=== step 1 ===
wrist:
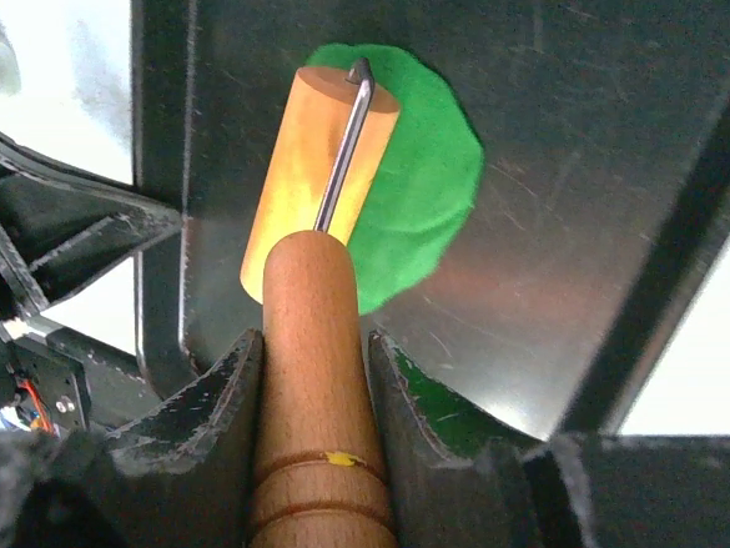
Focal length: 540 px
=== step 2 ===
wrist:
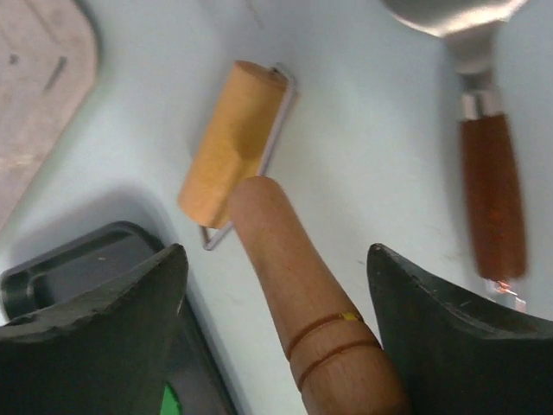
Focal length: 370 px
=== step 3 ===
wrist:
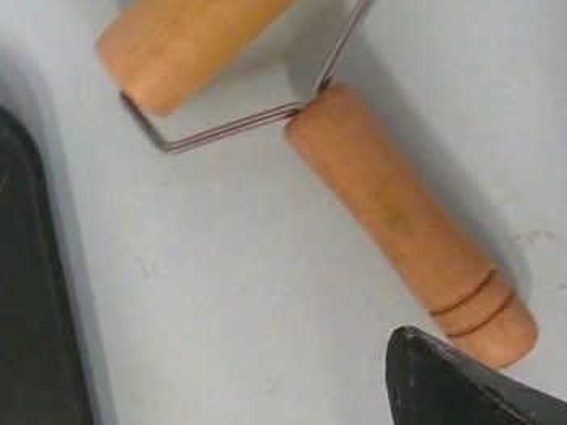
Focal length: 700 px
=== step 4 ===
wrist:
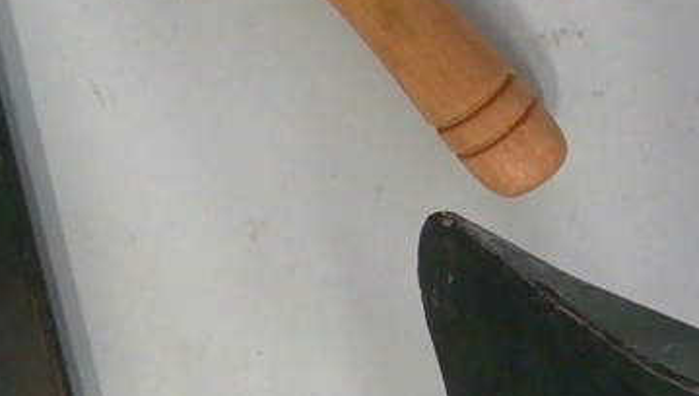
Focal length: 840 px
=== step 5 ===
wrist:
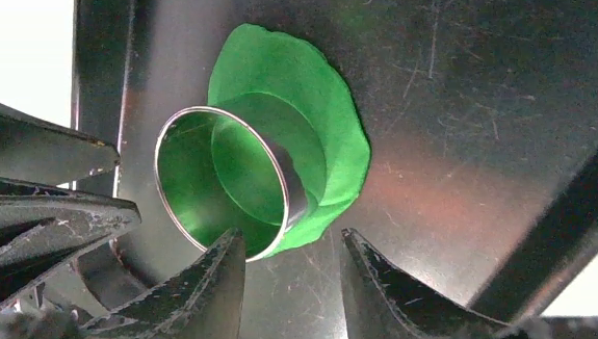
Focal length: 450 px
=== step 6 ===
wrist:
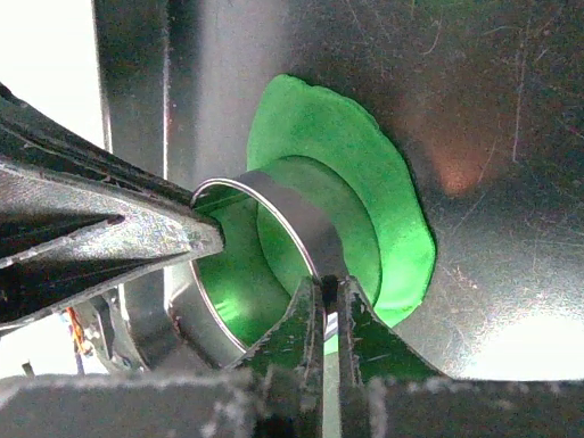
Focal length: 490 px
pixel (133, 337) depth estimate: 34.1 cm
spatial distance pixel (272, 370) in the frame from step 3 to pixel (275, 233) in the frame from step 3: 5.9 cm
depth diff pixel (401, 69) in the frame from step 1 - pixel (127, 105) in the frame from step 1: -6.7 cm
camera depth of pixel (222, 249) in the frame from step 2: 26.9 cm
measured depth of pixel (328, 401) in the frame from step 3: 29.2 cm
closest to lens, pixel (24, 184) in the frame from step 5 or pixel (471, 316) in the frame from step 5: pixel (471, 316) in the frame from step 5
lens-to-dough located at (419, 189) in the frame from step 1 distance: 21.7 cm
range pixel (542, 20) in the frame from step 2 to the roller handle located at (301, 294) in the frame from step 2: 16.3 cm
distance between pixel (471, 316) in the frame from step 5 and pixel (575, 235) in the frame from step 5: 9.3 cm
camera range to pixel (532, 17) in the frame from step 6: 9.6 cm
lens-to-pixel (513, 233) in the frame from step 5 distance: 16.6 cm
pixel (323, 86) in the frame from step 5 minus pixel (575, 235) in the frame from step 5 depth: 3.8 cm
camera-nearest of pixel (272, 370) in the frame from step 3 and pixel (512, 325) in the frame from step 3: pixel (512, 325) in the frame from step 3
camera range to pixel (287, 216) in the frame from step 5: 16.8 cm
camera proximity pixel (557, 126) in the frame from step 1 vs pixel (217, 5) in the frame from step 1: pixel (557, 126) in the frame from step 1
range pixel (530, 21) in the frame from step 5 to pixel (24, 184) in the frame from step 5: 18.2 cm
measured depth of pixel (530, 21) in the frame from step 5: 14.3 cm
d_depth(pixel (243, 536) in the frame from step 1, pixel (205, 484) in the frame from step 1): 2.4 cm
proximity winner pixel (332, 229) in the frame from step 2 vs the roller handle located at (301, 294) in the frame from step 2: the roller handle located at (301, 294) in the frame from step 2
